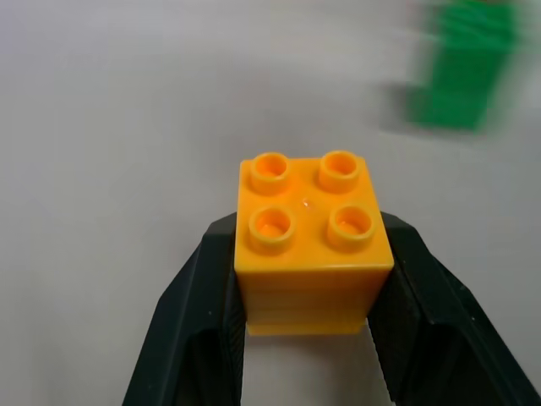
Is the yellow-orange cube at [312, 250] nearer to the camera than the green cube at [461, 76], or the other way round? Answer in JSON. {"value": "yellow-orange cube"}
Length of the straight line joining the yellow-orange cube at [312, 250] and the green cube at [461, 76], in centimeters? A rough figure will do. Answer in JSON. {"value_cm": 10}
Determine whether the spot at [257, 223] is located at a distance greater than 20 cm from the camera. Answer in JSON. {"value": false}
